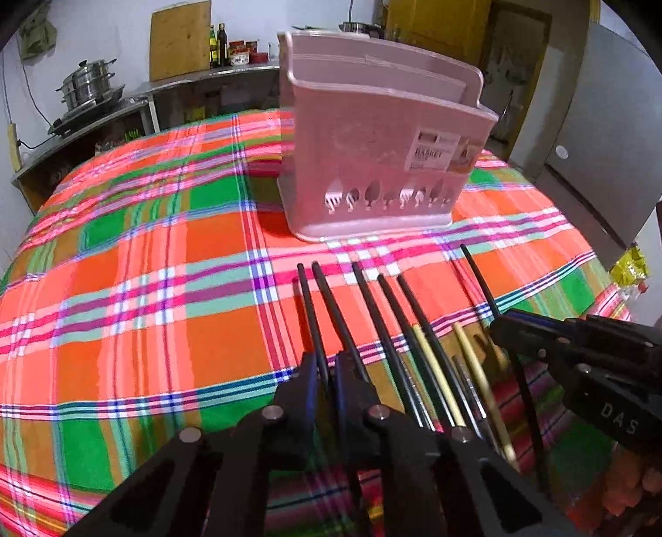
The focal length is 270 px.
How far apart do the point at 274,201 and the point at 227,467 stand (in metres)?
0.20

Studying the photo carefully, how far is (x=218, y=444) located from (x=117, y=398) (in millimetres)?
95

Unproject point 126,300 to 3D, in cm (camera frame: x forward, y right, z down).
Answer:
(13.9, -13.5, 1.8)

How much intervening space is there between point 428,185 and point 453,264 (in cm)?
6.3

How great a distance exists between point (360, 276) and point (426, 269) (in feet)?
0.17

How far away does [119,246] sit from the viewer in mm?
166

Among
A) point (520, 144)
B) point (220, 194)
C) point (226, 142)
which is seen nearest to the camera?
point (220, 194)

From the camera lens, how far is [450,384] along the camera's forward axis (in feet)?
0.42

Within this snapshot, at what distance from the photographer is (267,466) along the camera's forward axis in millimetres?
59

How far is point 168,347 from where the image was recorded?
0.12 metres

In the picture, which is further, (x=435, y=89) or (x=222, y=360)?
(x=435, y=89)

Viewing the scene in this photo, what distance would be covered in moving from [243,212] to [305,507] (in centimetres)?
19.8

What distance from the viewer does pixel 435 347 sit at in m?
0.14

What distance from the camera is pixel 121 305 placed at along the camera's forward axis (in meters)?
0.14

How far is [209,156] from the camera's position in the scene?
264 mm

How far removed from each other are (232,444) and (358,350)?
0.09 metres

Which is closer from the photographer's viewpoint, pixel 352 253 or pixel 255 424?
pixel 255 424

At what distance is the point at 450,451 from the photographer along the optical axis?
0.187 feet

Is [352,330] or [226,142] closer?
[352,330]

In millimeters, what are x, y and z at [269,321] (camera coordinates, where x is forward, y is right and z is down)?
(145, -35, 29)

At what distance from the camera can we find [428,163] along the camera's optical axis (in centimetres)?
16.7

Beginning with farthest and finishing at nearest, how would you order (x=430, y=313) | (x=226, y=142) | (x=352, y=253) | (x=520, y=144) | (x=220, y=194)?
1. (x=520, y=144)
2. (x=226, y=142)
3. (x=220, y=194)
4. (x=352, y=253)
5. (x=430, y=313)

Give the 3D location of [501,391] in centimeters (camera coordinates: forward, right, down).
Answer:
(12.5, 10.4, 7.2)
